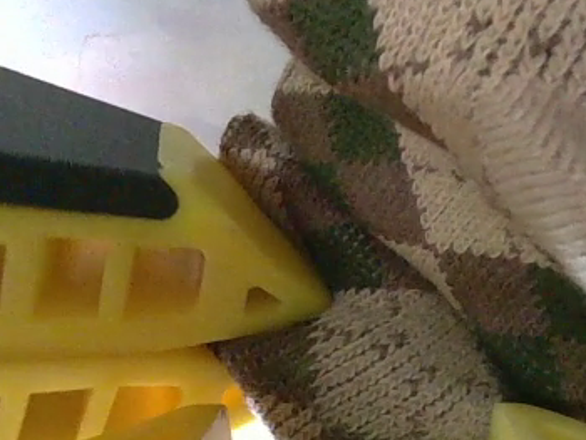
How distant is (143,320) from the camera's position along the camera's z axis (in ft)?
0.295

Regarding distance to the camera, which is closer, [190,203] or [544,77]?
[544,77]

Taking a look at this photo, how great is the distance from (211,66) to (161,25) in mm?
17

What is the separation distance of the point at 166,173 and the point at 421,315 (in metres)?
0.041

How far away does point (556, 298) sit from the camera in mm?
82

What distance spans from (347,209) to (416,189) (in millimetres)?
13

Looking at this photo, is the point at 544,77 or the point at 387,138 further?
the point at 387,138

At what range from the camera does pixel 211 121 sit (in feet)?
0.472

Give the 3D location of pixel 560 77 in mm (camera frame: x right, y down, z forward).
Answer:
(27, -15, 65)

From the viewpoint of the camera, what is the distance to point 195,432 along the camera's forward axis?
3.25 inches

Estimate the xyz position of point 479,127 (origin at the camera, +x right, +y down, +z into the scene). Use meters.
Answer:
(0.021, -0.010, 0.072)

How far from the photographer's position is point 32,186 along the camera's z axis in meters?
0.077

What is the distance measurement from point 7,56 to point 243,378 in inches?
6.56

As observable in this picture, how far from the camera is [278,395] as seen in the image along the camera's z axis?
0.312 ft

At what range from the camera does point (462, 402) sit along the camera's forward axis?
0.091 metres

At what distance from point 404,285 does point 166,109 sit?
84 millimetres

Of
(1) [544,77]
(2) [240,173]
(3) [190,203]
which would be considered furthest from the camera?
(2) [240,173]

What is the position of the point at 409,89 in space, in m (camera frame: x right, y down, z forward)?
(0.014, -0.015, 0.077)

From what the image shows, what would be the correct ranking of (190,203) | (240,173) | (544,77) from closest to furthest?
(544,77), (190,203), (240,173)

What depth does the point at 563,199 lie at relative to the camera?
0.221ft

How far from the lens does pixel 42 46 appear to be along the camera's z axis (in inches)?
7.65

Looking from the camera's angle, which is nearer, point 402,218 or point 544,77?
point 544,77
